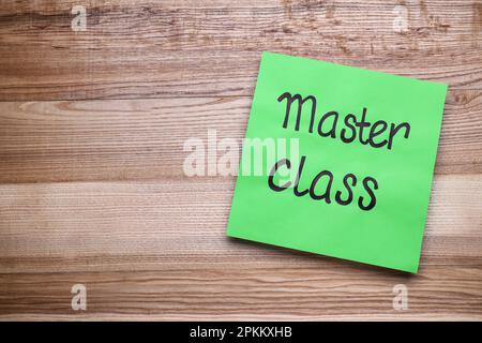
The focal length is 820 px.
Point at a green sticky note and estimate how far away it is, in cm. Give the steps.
Position in the image: (339, 162)
Edges: (253, 102), (424, 222)
Apparent size = sqrt((424 - 253)**2 + (222 - 102)**2) = 209 px
Physical size ~ 8.5 cm
Depth = focal length * physical size / apparent size = 820 * 8.5 / 209 = 33.3 cm
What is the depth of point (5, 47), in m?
0.341
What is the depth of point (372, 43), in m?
0.337
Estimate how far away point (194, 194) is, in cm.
33.7
